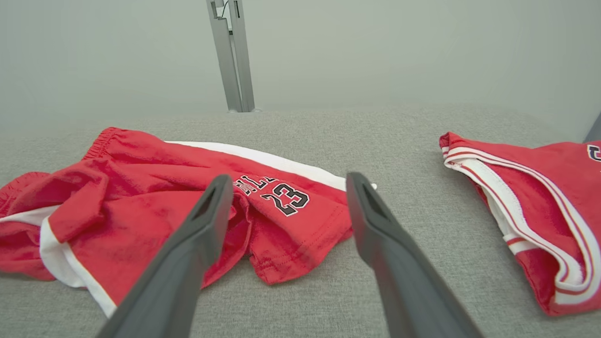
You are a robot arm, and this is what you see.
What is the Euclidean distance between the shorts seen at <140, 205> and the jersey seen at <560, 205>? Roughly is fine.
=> 34 centimeters
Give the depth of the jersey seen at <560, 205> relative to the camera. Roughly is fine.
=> 24 centimeters
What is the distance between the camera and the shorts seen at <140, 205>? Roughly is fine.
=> 22 centimeters
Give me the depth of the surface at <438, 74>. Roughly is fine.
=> 71 centimeters
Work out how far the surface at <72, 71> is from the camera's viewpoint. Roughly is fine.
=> 69 centimeters
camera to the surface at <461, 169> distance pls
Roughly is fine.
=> 28 centimeters
